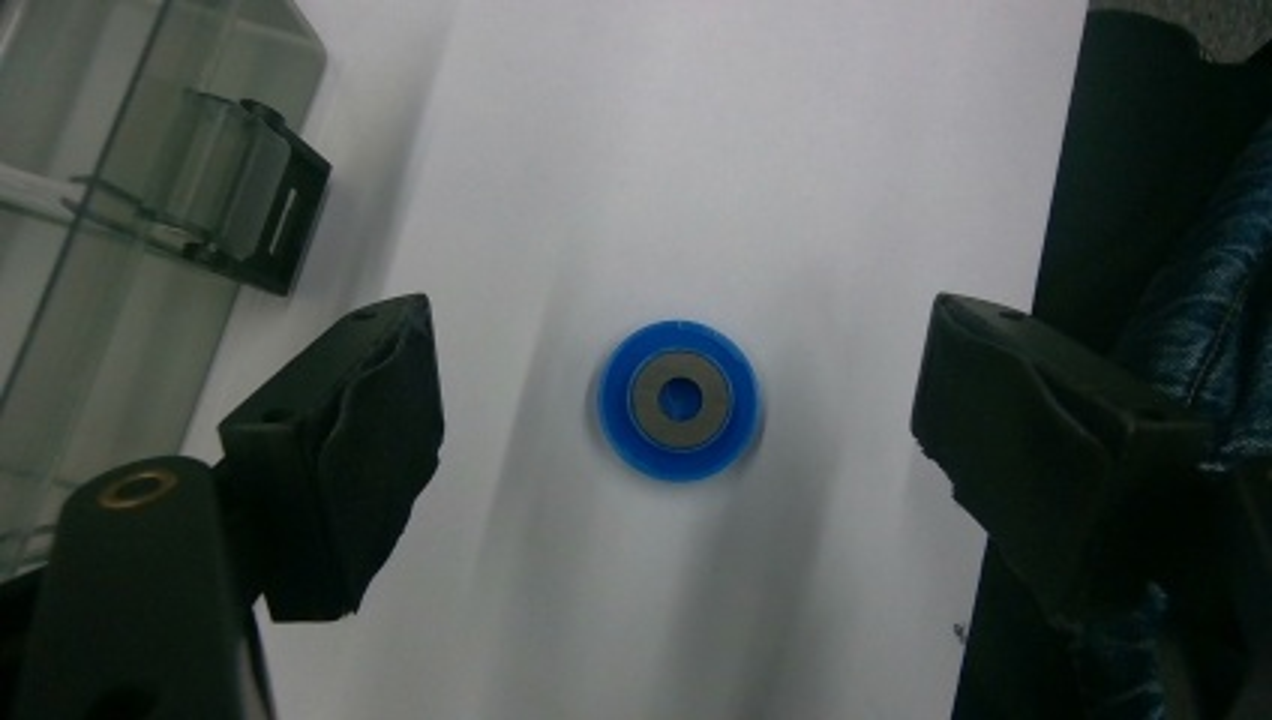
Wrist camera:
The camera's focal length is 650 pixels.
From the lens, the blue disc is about 0.120 m away.
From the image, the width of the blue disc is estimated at 0.029 m.
